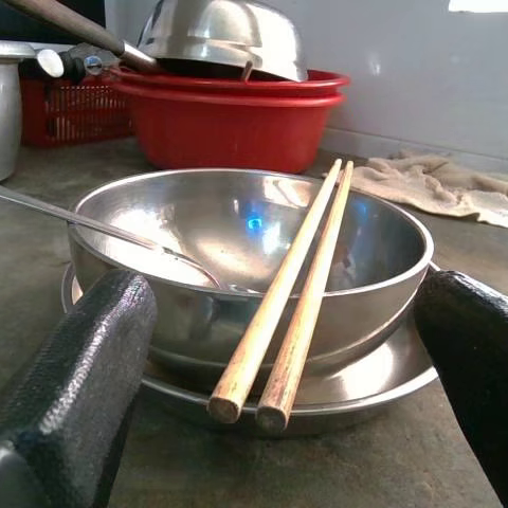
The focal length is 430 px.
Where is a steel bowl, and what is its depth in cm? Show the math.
Location: (239, 34)
Endpoints: (141, 34), (300, 42)
Apparent span = √((300 − 141)² + (42 − 34)²) = 159 px
True span ≈ 16.9 cm
Distance from the camera = focal length × true span / apparent span = 430 × 16.9 / 159 = 45.7 cm
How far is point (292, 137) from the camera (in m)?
0.448
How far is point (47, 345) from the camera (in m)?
0.066
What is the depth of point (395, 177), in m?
0.507
